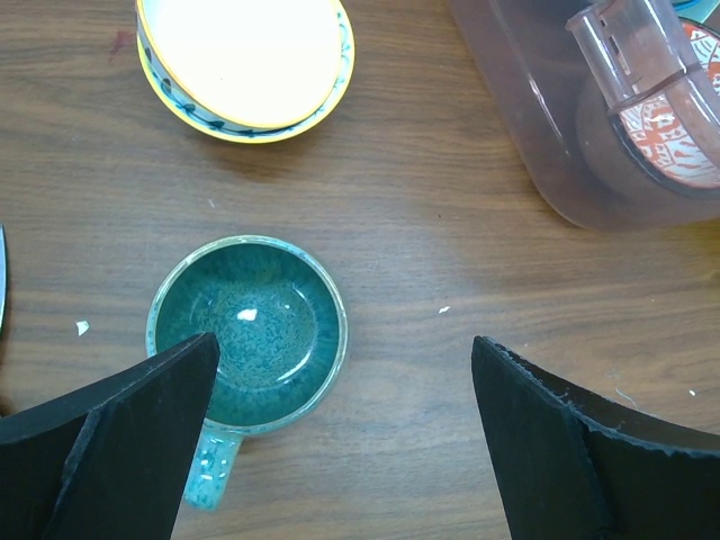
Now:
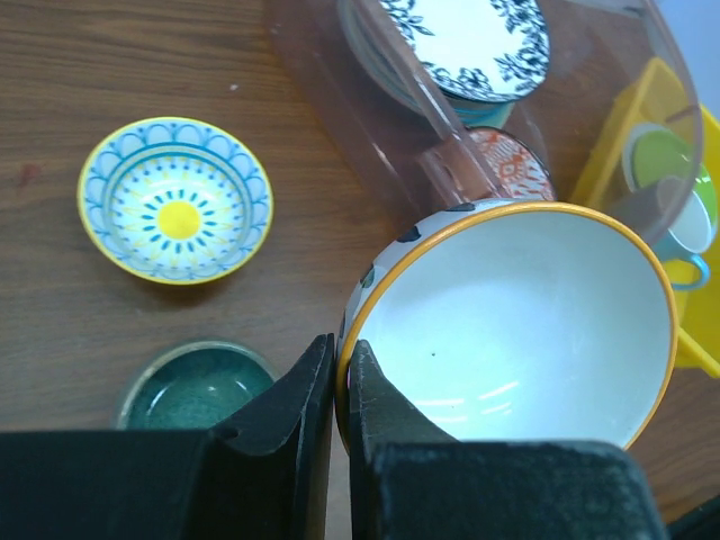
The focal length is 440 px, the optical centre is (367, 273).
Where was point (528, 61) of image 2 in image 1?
out of view
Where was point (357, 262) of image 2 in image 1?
[465, 184]
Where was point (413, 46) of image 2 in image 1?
out of view
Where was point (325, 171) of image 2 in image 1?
[444, 70]
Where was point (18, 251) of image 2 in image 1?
[103, 121]
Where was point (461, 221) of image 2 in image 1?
moved
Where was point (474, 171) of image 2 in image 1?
[657, 39]
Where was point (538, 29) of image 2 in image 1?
out of view
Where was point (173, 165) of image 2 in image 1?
hidden
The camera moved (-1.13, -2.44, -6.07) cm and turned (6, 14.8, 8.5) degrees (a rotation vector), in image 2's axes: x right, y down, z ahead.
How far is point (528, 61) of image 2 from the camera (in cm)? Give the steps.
In image 1: out of view, so can't triangulate
Estimated depth ≈ 44.5 cm
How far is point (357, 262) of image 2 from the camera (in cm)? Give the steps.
In image 1: (465, 184)
Lens distortion: small
With the camera's turn undone = (465, 184) rotated by (-6, -14.8, -8.5) degrees = (339, 228)
Disparity in y = 228 − 262 = -34 px
Pixels from centre = 228 − 273 = -45 px
Depth = (focal length × move down − pixels from centre × move ahead) ÷ disparity = (440 × (-2.44) − (-45) × (-6.07)) ÷ (-34) = (-1073.6 − 273.15) ÷ (-34) = -1346.75 ÷ (-34) = 39.6 cm
